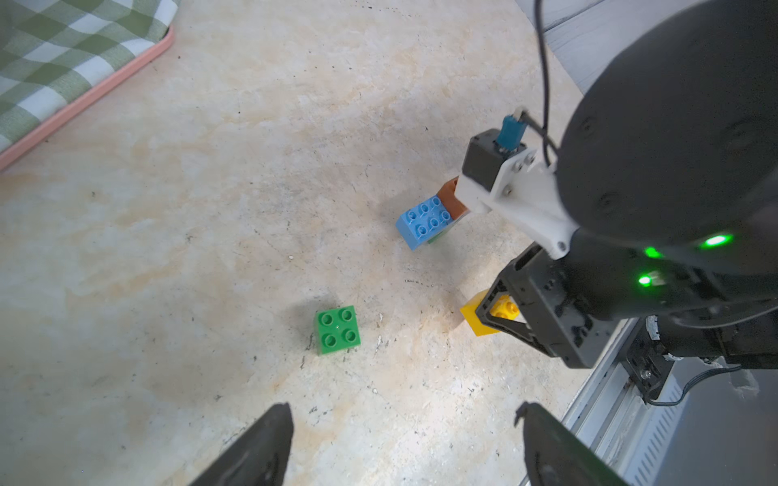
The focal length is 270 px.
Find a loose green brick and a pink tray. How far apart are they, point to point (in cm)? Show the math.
Loose green brick: at (337, 330), depth: about 21.9 cm
Pink tray: at (84, 99), depth: about 22.9 cm
Difference in the image plane: about 28.1 cm
Depth difference = 22.9 - 21.9 = 1.0 cm
Straight-line distance = sqrt(difference in the image plane^2 + depth difference^2) = sqrt(28.1^2 + 1.0^2) = 28.1 cm
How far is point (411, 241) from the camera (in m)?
0.27
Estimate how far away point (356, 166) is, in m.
0.32
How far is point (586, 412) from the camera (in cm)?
32.8
